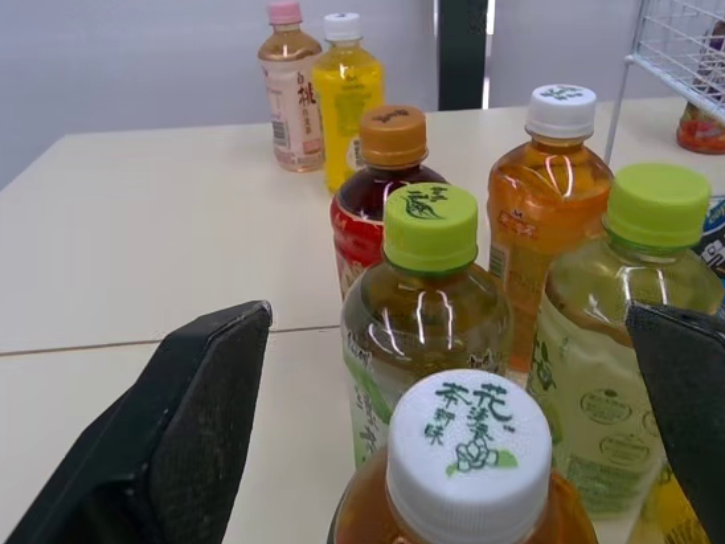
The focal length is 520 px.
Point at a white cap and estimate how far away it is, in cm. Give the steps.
Pixel: (470, 436)
Opposite edges: (390, 459), (549, 468)
Apparent size = sqrt((549 - 390)^2 + (468 - 459)^2) = 159 px
Physical size: about 2.7 cm
Depth = focal length * physical size / apparent size = 520 * 2.7 / 159 = 8.8 cm
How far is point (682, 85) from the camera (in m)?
0.258
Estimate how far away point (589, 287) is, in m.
0.183
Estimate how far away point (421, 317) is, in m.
0.169
